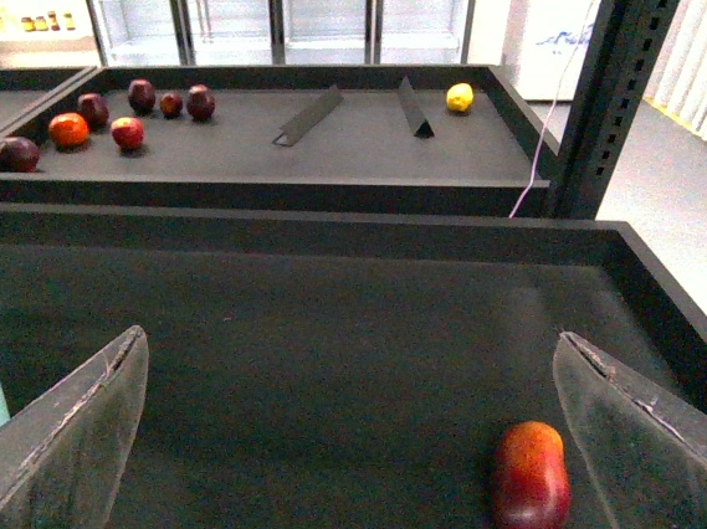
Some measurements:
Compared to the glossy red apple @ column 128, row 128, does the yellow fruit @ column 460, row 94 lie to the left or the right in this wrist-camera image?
right

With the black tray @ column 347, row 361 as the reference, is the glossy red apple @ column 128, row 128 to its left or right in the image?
left

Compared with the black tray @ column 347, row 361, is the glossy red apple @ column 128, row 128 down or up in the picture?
up

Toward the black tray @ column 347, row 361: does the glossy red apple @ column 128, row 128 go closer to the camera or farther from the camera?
closer

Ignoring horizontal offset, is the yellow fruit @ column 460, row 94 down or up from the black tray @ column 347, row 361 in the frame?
up

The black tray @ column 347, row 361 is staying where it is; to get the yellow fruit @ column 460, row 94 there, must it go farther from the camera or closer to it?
closer

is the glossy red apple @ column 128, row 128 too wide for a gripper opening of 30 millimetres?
yes

